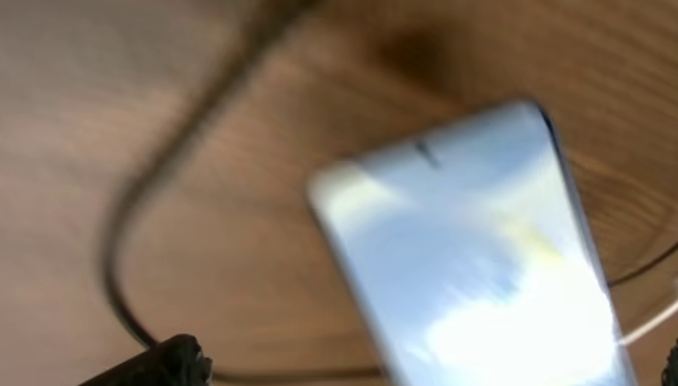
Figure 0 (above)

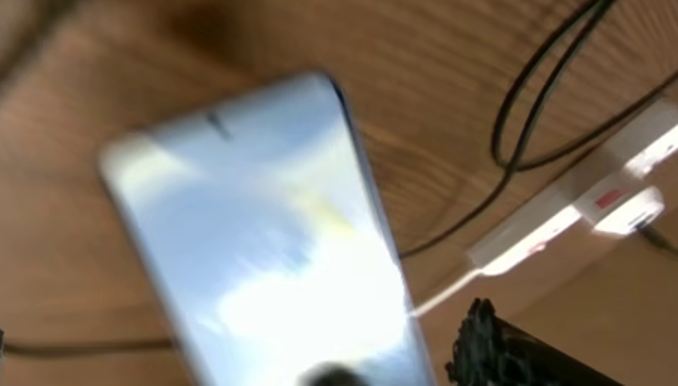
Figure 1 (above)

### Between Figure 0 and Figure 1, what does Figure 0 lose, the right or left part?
right

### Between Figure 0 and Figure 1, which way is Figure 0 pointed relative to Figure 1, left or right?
left

